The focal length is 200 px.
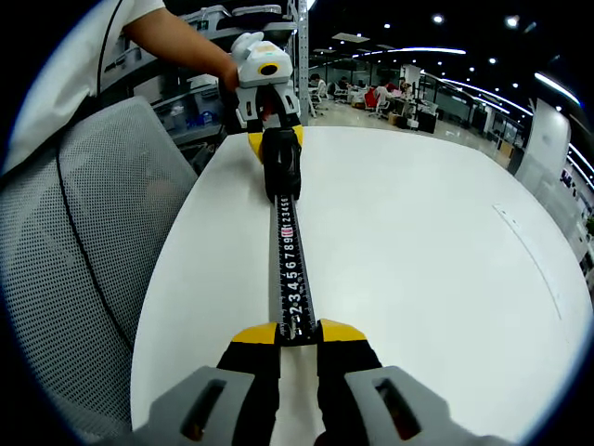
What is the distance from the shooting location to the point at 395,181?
299 millimetres

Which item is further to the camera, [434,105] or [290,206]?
[434,105]

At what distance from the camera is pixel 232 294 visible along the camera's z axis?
157 millimetres

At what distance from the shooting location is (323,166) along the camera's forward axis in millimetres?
331

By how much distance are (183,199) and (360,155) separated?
349 millimetres

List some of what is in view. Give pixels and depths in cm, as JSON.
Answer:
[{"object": "blade", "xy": [288, 266], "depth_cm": 16.3}, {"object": "case", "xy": [280, 163], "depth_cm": 21.8}]

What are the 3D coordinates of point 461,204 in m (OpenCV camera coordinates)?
(0.283, -0.044, 0.257)

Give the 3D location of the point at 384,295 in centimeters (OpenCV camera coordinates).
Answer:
(7.3, 5.7, 15.3)

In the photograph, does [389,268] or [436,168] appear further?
[436,168]

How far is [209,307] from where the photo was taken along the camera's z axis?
146 mm

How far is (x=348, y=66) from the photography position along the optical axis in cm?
426.3

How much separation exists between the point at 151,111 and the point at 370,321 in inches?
16.46

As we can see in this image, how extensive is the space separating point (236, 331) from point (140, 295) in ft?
0.439

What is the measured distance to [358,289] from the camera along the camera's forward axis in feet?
0.524

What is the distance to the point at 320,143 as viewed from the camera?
16.89 inches

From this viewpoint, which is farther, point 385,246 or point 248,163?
point 248,163

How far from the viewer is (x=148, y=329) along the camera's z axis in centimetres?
12.1

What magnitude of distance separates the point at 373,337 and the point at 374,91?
211.12 inches
